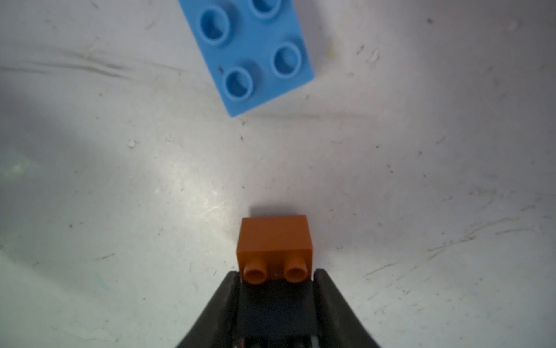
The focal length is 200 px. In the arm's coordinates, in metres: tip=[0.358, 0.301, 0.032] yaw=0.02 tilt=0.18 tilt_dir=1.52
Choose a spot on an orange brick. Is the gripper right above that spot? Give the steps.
Orange brick: at (275, 237)
Where the gripper would land: (275, 258)
Offset right in the picture ≈ 0.000 m
Offset up in the picture ≈ 0.026 m
Picture right, in the arm's axes = (cos(yaw), sin(yaw)) = (cos(0.02), sin(0.02)) = (1.000, 0.020)
Picture up, in the arm's axes = (-sin(yaw), cos(yaw)) = (-0.020, 1.000)
Move = offset right * picture right + offset up * picture up = 0.000 * (1.000, 0.020) + 0.026 * (-0.020, 1.000) = (-0.001, 0.026) m
Target = tip + move = (0.358, 0.301) + (-0.001, 0.026) = (0.357, 0.327) m
Distance to move = sqrt((-0.001)^2 + 0.026^2) = 0.026 m
Lined up (within 0.02 m)? 0.026 >= 0.02, so no
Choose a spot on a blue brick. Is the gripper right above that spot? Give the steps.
Blue brick: at (256, 54)
Where the gripper would land: (275, 258)
Offset right in the picture ≈ -0.007 m
Offset up in the picture ≈ 0.091 m
Picture right, in the arm's axes = (cos(yaw), sin(yaw)) = (cos(0.02), sin(0.02)) = (1.000, 0.020)
Picture up, in the arm's axes = (-sin(yaw), cos(yaw)) = (-0.020, 1.000)
Move = offset right * picture right + offset up * picture up = -0.007 * (1.000, 0.020) + 0.091 * (-0.020, 1.000) = (-0.009, 0.091) m
Target = tip + move = (0.358, 0.301) + (-0.009, 0.091) = (0.349, 0.392) m
Distance to move = sqrt((-0.009)^2 + 0.091^2) = 0.091 m
Lined up (within 0.02 m)? 0.091 >= 0.02, so no
